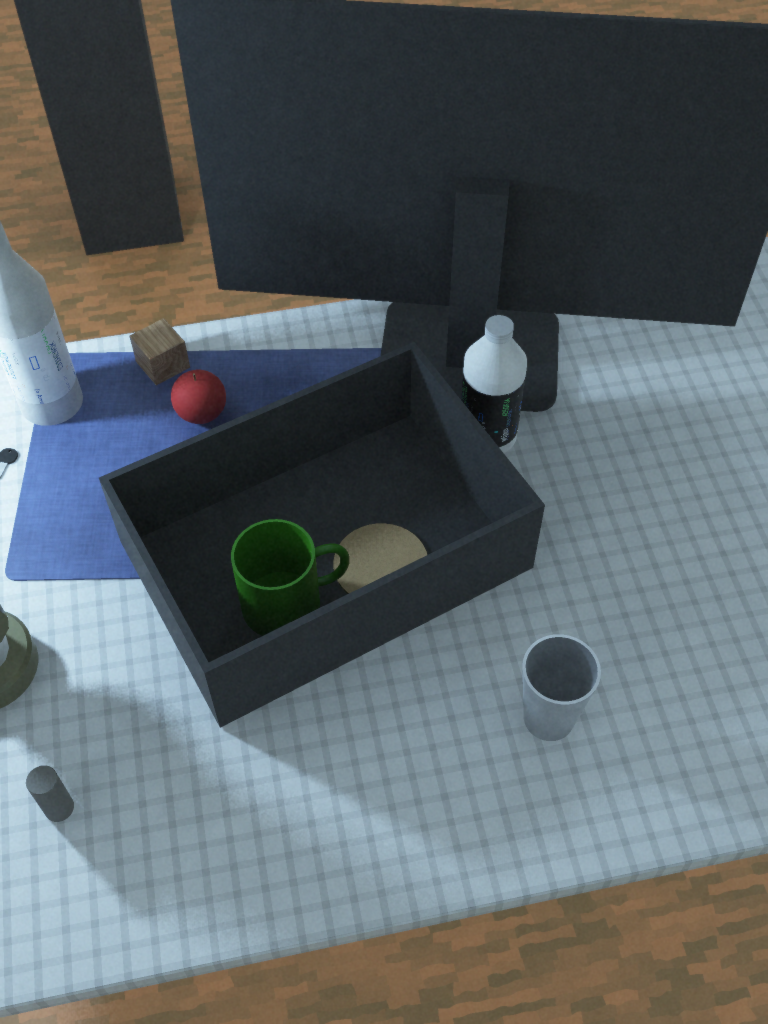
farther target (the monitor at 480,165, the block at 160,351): the block
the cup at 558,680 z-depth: 1.2 m
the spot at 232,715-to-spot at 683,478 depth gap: 0.2 m
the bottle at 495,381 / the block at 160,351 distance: 0.4 m
